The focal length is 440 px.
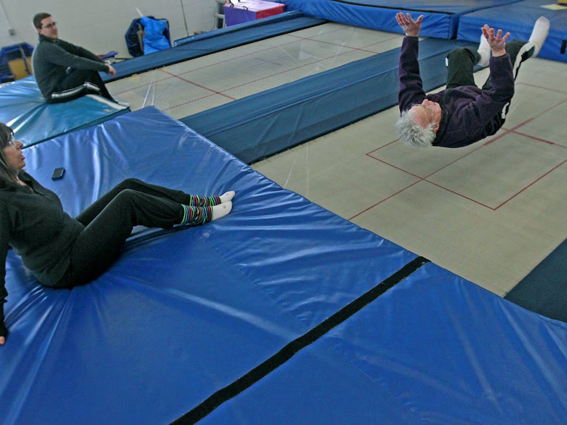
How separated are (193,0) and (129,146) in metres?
6.82

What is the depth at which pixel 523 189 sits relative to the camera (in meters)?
2.81

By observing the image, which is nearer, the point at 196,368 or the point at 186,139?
the point at 196,368

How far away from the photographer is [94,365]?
5.40ft

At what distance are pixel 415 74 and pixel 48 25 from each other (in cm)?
314

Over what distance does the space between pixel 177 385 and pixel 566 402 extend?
4.15 feet

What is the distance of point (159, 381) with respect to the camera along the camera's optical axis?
5.15 ft

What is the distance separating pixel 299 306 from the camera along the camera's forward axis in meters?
1.80

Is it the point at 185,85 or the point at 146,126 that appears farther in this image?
the point at 185,85

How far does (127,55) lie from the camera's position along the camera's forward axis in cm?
841

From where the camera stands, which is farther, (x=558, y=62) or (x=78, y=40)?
(x=78, y=40)

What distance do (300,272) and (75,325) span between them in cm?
96

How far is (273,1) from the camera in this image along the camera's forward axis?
8221 mm

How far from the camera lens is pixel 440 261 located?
7.63ft

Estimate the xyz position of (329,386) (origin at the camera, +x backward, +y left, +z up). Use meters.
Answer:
(-1.50, -0.16, -0.59)

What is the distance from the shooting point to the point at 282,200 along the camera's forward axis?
2.44 metres

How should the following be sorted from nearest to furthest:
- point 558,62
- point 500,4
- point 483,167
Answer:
point 483,167 < point 558,62 < point 500,4

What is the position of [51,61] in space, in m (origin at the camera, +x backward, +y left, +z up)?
(-4.01, 2.11, 1.37)

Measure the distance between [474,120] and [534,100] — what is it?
1.77 metres

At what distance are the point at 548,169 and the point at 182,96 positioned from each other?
347cm

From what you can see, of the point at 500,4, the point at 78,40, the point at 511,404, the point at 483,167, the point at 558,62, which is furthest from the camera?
the point at 78,40

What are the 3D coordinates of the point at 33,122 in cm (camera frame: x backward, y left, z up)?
(-389, 220, 79)

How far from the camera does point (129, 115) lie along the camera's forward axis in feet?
12.1
